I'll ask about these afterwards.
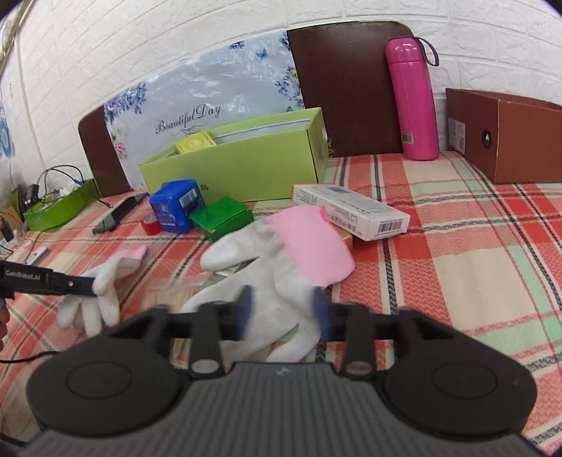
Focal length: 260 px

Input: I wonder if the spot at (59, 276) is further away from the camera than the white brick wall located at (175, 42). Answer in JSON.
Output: {"result": false}
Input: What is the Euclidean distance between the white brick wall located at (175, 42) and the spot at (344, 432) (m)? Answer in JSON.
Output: {"result_m": 0.611}
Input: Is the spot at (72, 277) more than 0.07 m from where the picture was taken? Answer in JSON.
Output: {"result": true}
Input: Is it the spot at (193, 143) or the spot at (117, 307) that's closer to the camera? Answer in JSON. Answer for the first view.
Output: {"result": "spot at (117, 307)"}
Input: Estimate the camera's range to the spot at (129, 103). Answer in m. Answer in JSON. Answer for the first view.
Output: {"result_m": 0.481}
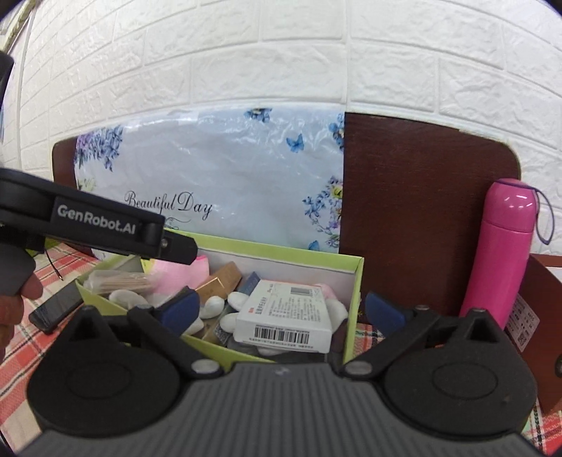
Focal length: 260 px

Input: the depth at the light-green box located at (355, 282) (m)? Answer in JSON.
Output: {"result_m": 0.243}
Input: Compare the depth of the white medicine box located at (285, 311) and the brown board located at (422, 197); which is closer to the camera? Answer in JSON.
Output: {"result": "white medicine box"}
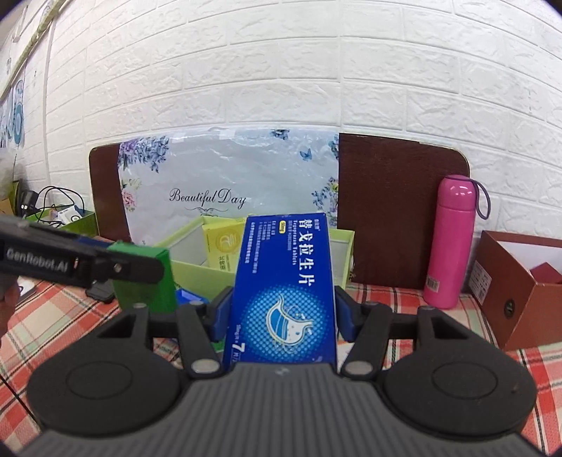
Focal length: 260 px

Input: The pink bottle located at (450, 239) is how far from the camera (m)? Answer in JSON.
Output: {"result_m": 0.316}
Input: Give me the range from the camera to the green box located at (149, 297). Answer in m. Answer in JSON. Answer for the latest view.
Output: {"result_m": 0.164}
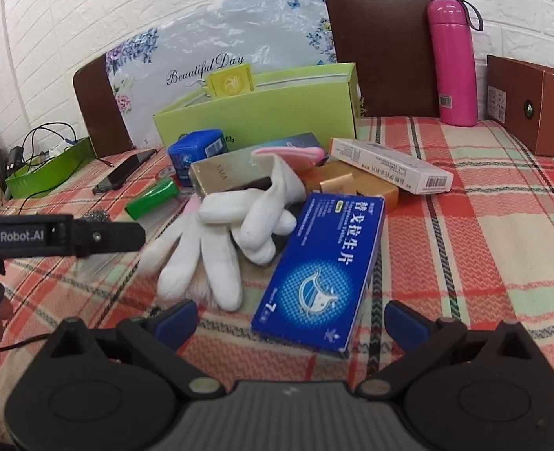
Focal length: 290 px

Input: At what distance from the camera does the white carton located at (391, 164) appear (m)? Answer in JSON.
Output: {"result_m": 0.233}
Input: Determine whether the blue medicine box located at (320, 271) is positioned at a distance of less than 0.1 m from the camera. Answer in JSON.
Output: {"result": false}
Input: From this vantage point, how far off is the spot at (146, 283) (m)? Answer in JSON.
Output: {"result_m": 0.227}
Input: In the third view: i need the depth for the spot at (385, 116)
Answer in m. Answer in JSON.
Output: {"result_m": 0.360}
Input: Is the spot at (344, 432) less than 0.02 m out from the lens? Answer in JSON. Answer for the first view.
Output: {"result": false}
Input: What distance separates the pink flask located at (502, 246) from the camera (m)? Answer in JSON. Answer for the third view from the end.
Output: {"result_m": 0.182}
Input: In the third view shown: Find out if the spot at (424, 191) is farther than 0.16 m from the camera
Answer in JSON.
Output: {"result": true}
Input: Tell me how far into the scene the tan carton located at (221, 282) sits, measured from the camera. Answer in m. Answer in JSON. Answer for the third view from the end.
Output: {"result_m": 0.268}
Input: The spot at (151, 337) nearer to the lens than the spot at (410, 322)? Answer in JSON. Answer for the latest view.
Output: {"result": true}
